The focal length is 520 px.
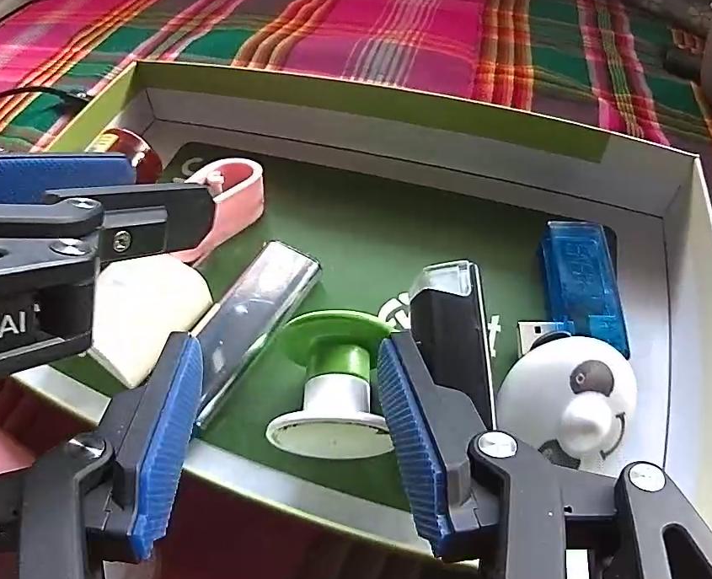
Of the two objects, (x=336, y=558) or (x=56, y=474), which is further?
(x=336, y=558)

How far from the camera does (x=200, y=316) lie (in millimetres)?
159

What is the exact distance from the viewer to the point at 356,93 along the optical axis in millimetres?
186

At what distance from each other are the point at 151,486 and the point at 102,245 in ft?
0.195

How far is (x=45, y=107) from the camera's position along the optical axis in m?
0.240

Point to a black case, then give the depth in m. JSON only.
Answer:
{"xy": [450, 324], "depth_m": 0.136}

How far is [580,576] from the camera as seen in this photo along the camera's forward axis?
0.119 meters

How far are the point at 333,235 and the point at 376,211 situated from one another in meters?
0.019

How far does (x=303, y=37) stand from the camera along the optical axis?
0.265 metres

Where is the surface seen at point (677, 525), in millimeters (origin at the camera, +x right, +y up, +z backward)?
(51, -39, -64)

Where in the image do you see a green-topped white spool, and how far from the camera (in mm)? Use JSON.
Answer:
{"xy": [329, 374], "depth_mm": 129}

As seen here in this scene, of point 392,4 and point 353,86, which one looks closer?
point 353,86

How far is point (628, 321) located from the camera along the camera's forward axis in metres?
0.164

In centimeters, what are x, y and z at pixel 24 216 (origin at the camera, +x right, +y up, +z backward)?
(-6.1, 1.2, -8.2)

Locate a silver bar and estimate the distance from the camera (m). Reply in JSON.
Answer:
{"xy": [259, 308], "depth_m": 0.158}

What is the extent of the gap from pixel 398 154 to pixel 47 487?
0.172 metres

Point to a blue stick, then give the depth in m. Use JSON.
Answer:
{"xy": [582, 283], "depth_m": 0.154}

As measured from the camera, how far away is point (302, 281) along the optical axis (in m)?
0.164

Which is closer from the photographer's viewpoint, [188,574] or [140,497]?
[140,497]

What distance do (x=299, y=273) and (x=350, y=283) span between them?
0.75 inches

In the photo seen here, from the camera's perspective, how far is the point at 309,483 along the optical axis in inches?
5.42
